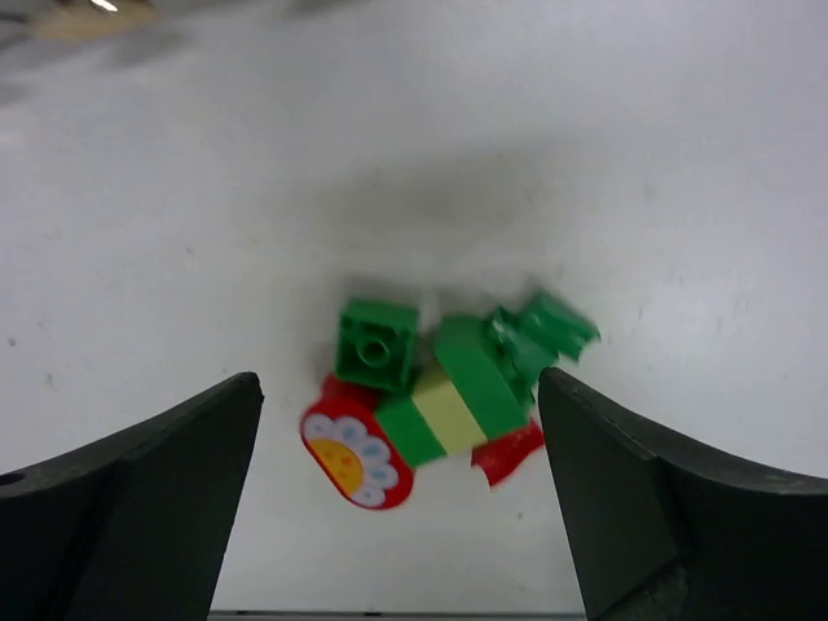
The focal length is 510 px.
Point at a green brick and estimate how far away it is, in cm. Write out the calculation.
Location: (493, 388)
Edge pixels: (447, 316), (518, 427)
Apparent size = √((518 − 447)² + (427 − 316)²) = 132 px
True size ≈ 5.5 cm
Depth = focal length × true size / apparent size = 510 × 5.5 / 132 = 21.2 cm
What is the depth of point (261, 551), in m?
0.31
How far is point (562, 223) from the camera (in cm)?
20.4
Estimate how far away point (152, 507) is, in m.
0.09
